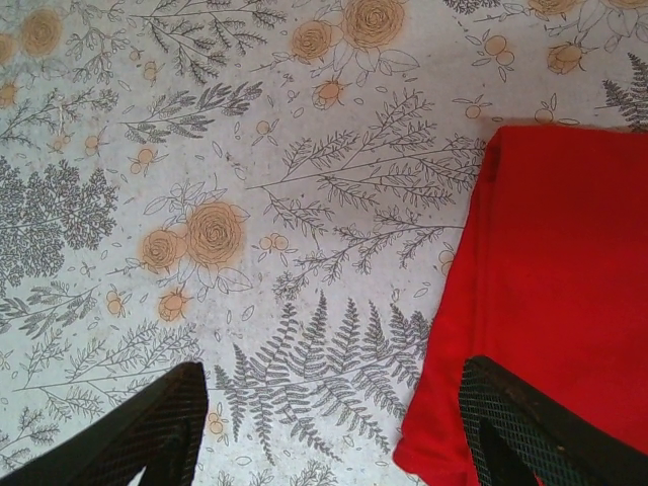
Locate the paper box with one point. I'd need a view that shows the paper box, and this one doesn't.
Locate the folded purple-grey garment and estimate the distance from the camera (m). I can't find the folded purple-grey garment in this picture.
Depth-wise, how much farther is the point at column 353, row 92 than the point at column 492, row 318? The gap is 0.042 metres.
